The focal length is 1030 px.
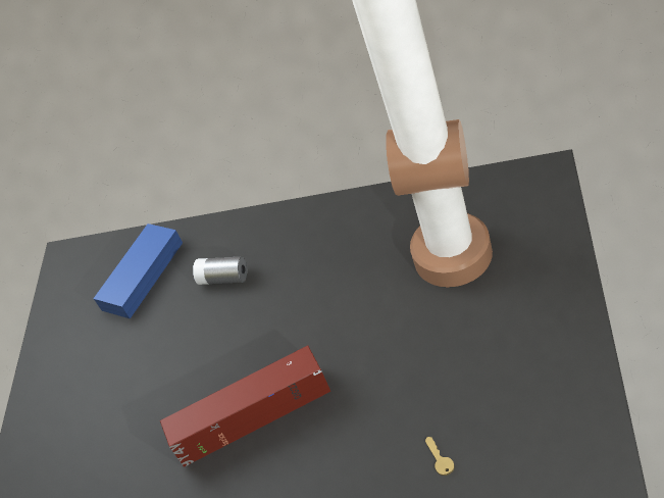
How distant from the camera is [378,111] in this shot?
8.679 feet

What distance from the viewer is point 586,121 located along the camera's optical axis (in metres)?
2.434

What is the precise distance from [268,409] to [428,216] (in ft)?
0.923

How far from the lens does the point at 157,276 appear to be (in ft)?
4.464

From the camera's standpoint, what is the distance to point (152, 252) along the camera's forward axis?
1359 mm

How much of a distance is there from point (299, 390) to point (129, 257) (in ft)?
1.138

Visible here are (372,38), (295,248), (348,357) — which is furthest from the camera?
(295,248)

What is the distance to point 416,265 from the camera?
1.235 metres

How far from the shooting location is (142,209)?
262.8 cm

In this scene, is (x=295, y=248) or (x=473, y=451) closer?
(x=473, y=451)

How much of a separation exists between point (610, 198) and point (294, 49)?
106.6cm

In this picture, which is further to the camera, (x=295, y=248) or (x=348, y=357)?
(x=295, y=248)

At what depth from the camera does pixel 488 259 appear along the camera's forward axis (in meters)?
1.225

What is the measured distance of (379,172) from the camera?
2498 mm

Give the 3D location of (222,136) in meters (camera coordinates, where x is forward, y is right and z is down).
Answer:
(2.738, -0.288, -0.298)

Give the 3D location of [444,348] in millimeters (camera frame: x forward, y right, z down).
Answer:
(1174, 128, 113)

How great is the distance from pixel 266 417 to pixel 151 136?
177.7cm
